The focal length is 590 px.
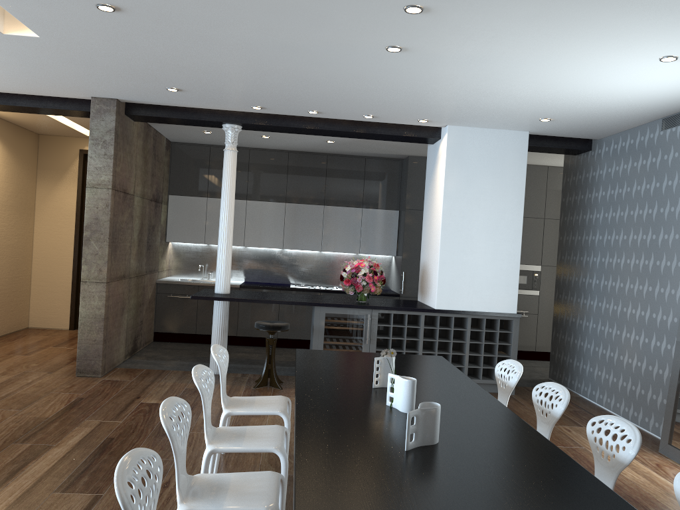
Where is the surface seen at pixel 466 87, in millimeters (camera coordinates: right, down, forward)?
(1078, -1429, 5018)

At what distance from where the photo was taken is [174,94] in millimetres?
5944

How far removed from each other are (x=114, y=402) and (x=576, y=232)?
5556 millimetres

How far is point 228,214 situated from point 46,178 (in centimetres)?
401

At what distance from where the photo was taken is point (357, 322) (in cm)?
659

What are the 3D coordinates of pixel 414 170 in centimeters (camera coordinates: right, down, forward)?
(111, -126, 883)

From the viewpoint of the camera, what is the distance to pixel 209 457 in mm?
3208

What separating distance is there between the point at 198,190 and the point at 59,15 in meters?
5.13

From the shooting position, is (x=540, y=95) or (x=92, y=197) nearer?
(x=540, y=95)

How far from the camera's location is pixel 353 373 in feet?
13.0

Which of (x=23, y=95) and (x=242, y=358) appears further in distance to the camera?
(x=242, y=358)

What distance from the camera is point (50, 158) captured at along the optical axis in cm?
908

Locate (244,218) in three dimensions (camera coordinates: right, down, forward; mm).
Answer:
(-1469, -568, 9075)

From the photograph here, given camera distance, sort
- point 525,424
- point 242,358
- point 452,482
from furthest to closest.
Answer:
point 242,358 > point 525,424 > point 452,482

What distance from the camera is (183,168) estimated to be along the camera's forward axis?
899 cm

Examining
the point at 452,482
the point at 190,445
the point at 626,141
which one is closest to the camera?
the point at 452,482

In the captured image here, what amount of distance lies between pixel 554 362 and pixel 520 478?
5750mm

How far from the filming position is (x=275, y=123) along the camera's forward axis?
22.0ft

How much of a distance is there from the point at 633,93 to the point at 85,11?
4.25 m

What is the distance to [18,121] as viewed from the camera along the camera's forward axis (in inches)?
318

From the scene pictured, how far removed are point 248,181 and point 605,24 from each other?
6.33 m

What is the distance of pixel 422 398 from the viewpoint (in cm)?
342
